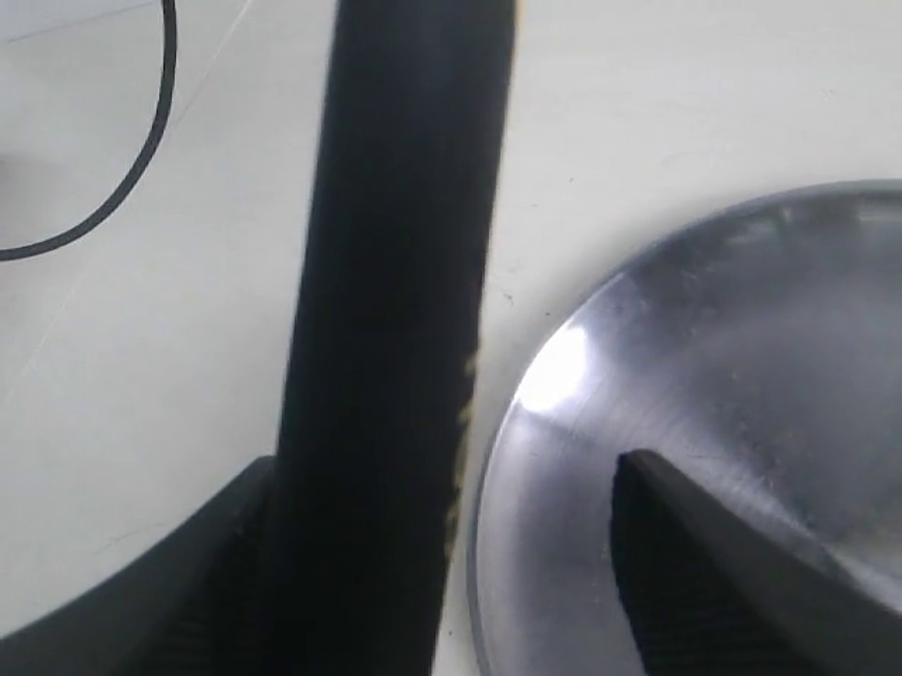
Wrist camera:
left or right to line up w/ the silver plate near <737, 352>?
right

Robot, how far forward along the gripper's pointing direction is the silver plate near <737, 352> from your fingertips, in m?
0.096 meters

